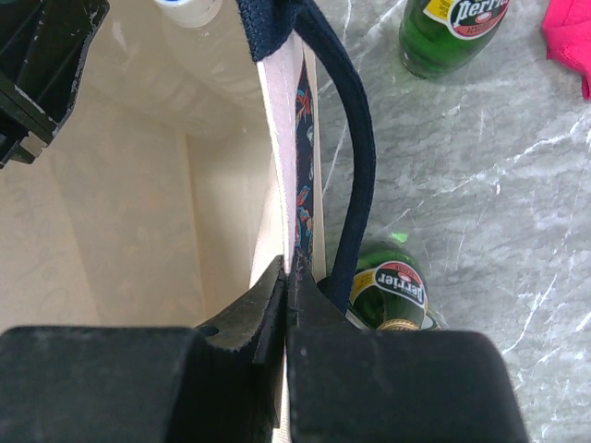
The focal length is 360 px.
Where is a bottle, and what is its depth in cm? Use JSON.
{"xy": [444, 32], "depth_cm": 23.9}
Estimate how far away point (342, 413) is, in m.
0.029
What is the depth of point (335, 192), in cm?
36.3
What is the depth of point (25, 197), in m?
0.213
